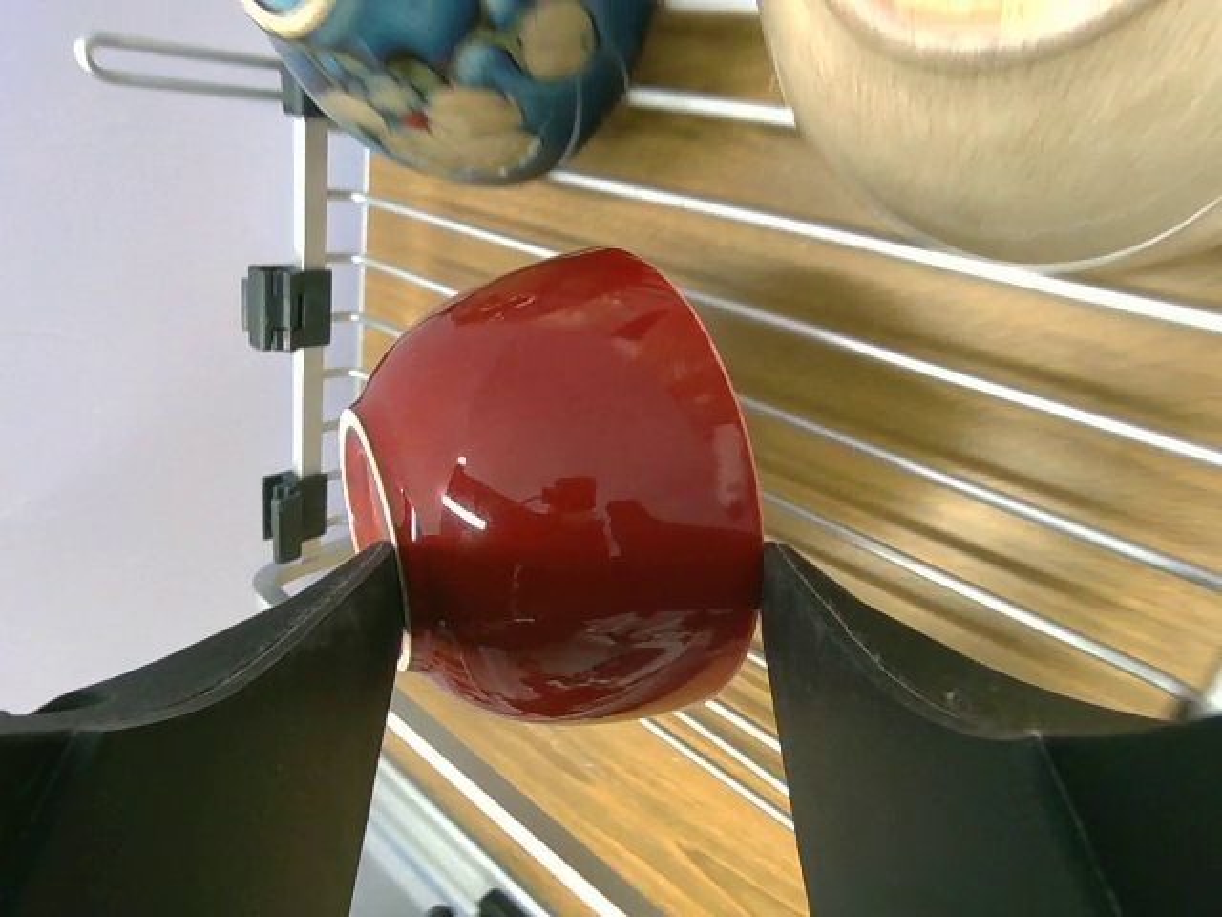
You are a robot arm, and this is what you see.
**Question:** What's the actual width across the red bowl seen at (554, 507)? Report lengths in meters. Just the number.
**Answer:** 0.069

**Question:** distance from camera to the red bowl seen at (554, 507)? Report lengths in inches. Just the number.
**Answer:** 5.2

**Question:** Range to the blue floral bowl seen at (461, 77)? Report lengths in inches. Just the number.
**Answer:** 7.1

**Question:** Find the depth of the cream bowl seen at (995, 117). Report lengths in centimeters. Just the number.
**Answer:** 10.2

